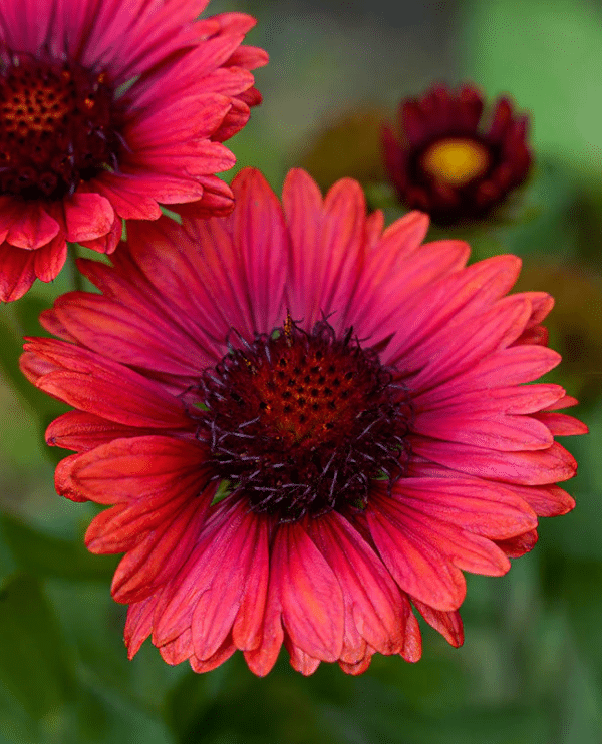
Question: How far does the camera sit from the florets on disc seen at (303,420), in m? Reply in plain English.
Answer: The florets on disc seen at (303,420) is at a depth of 0.198 meters.

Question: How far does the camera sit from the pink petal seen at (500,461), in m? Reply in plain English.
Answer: The pink petal seen at (500,461) is at a depth of 0.185 meters.

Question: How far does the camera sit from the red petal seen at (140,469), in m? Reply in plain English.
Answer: The red petal seen at (140,469) is at a depth of 0.176 meters.

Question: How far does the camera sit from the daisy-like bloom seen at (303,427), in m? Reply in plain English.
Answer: The daisy-like bloom seen at (303,427) is at a depth of 0.198 meters.

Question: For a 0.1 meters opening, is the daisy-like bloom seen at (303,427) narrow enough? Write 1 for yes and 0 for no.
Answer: 1

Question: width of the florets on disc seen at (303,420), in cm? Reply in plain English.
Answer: A grasp on the florets on disc seen at (303,420) requires a jaw opening of about 2.9 centimeters.

